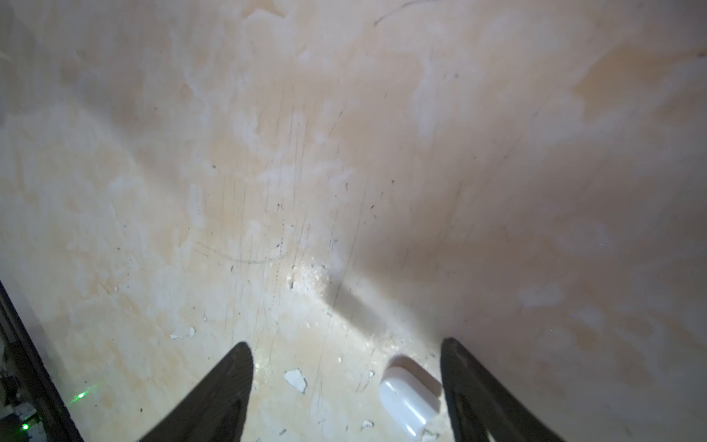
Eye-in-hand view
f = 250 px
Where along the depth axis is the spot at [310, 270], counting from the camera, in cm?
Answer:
~12.0 cm
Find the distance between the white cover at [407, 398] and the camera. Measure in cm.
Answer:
~10.2 cm
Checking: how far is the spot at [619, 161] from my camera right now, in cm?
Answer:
~7.3 cm
